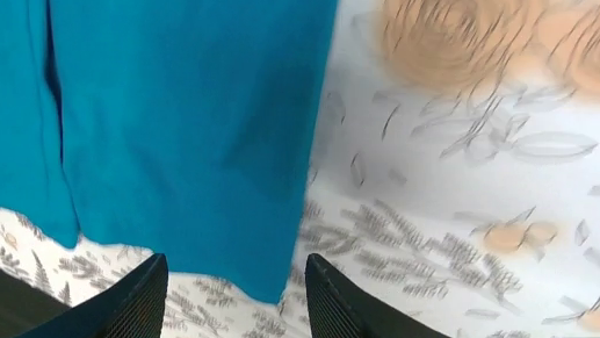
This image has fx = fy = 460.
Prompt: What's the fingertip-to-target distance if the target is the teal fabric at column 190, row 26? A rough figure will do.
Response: 82 mm

